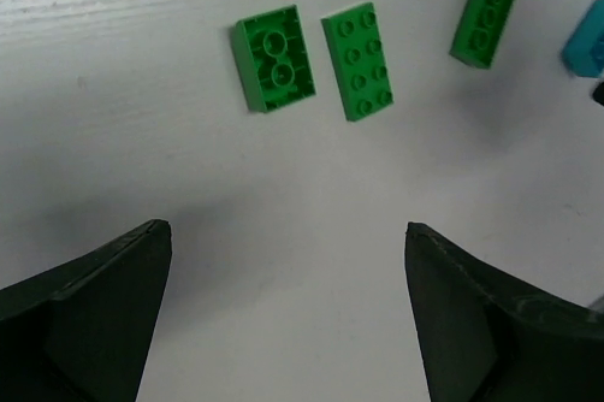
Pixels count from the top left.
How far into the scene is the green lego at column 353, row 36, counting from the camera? ~271 millimetres
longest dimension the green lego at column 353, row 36 ~61 millimetres
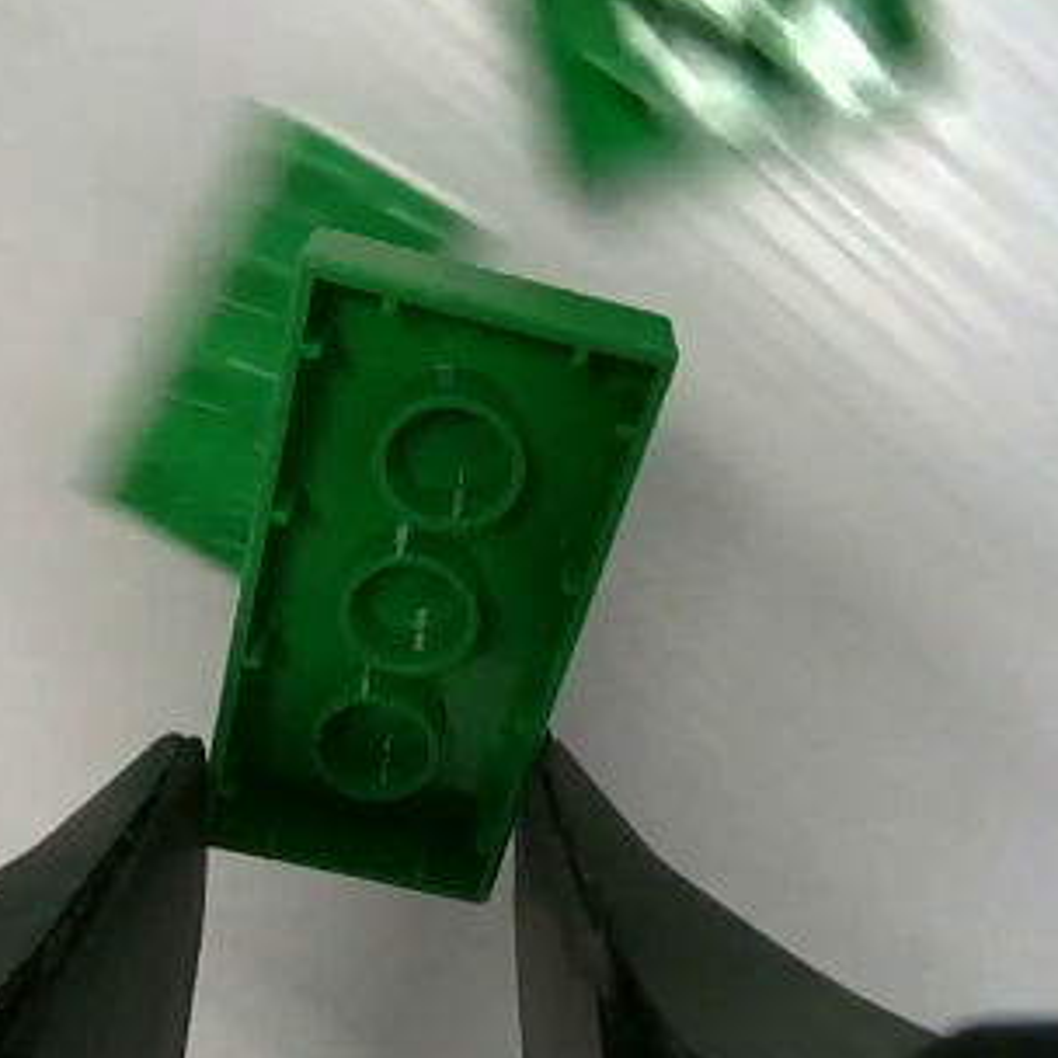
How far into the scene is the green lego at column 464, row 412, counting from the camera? ~114 millimetres
